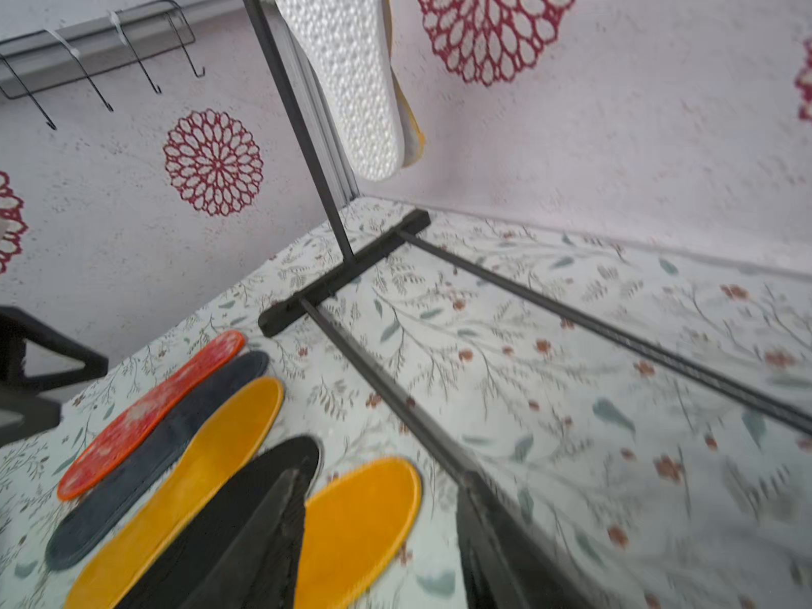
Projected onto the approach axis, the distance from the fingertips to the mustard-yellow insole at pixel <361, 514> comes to 0.108 meters.
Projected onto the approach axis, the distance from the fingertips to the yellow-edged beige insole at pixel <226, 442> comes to 0.192 meters.
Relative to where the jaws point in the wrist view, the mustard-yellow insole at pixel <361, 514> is 0.178 meters down.
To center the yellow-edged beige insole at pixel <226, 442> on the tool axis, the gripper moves 0.163 meters left and 0.197 meters down.
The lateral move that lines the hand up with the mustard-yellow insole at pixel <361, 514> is 0.016 meters left.
